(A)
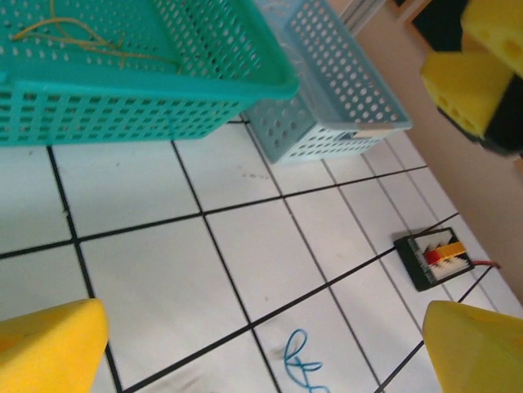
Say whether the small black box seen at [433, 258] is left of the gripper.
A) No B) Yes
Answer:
A) No
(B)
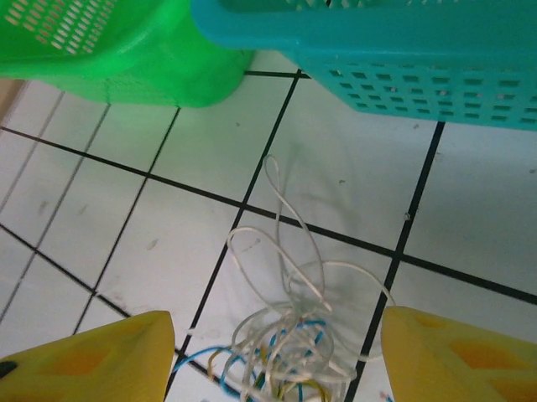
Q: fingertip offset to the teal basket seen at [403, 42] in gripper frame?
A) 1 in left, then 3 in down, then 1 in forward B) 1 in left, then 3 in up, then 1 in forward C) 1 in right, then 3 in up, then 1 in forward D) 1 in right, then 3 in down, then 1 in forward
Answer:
C) 1 in right, then 3 in up, then 1 in forward
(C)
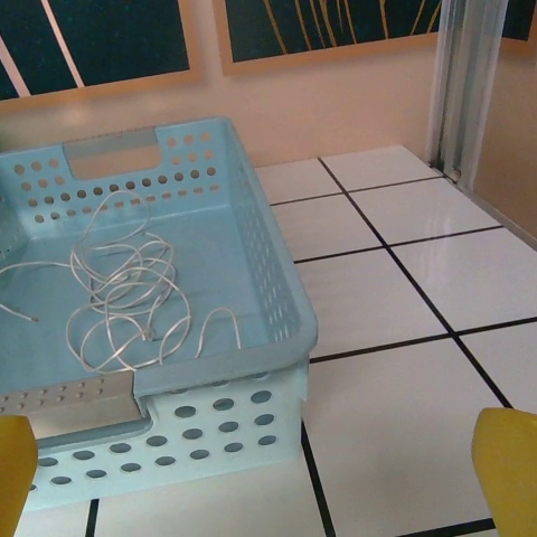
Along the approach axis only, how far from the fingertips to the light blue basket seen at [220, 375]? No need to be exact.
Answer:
2 in
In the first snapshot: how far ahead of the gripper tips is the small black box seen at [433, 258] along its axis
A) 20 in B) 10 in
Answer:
B) 10 in
